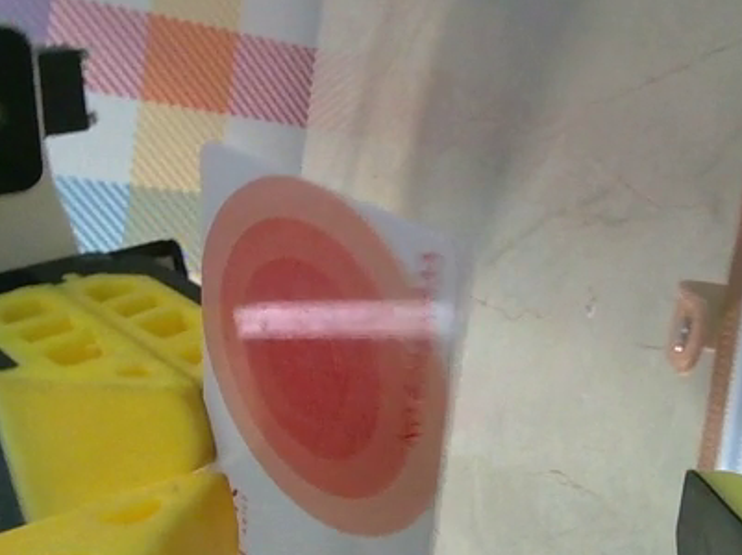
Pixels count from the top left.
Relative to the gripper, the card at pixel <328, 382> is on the left.
